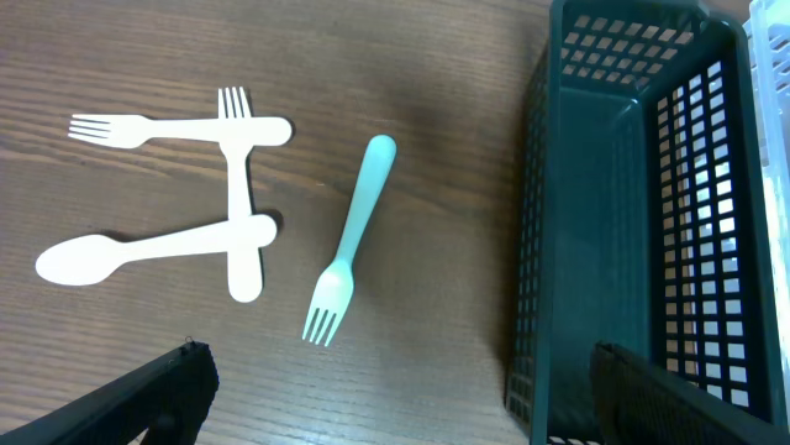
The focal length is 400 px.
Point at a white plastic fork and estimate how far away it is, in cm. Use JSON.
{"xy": [111, 130], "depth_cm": 30.0}
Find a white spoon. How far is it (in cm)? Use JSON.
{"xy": [80, 260], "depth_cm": 27.0}
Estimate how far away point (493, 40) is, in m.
0.346
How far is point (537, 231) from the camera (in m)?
0.242
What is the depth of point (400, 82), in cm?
33.0
